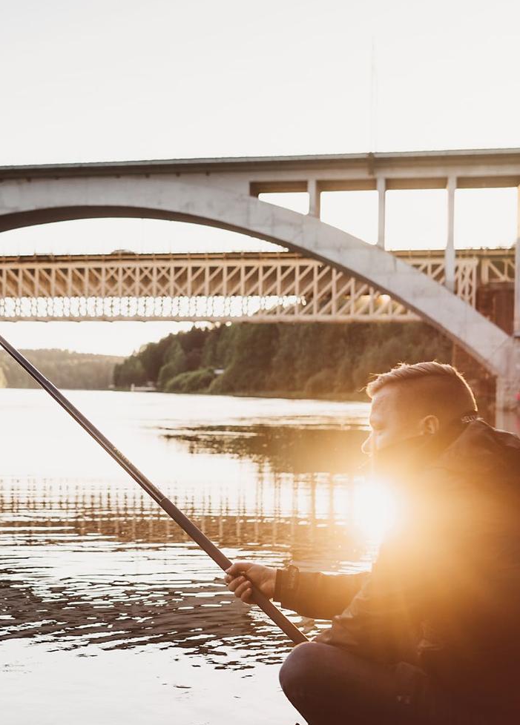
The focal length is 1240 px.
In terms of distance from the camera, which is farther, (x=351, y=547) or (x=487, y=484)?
(x=351, y=547)

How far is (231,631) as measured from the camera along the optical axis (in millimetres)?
5040

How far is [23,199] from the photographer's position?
1381 inches

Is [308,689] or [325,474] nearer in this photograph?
[308,689]

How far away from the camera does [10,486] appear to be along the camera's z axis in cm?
1162

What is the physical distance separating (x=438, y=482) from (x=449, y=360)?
173 ft

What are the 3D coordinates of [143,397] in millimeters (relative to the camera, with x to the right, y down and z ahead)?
(-6856, 2073, 72833)

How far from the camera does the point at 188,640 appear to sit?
484 cm

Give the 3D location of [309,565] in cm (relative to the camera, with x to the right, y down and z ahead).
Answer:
(27, 112, 686)

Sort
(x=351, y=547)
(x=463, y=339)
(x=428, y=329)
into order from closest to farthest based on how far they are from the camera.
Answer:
(x=351, y=547) < (x=463, y=339) < (x=428, y=329)

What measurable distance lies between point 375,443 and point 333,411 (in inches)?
1679

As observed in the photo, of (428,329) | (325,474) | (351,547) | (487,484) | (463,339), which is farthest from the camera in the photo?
(428,329)

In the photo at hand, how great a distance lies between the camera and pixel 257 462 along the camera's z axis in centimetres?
1576

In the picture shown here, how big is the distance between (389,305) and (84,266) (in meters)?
12.9

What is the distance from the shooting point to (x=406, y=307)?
117ft

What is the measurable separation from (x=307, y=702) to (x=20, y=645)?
2093 mm

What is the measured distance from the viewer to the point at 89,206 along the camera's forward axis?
3496 centimetres

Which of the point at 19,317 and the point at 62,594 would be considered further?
the point at 19,317

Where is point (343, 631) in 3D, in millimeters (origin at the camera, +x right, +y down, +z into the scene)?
(191, 616, 2840)

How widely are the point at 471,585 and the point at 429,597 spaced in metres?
0.12

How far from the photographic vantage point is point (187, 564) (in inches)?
274

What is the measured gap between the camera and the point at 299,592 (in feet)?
9.86

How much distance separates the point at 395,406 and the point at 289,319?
42.2 meters
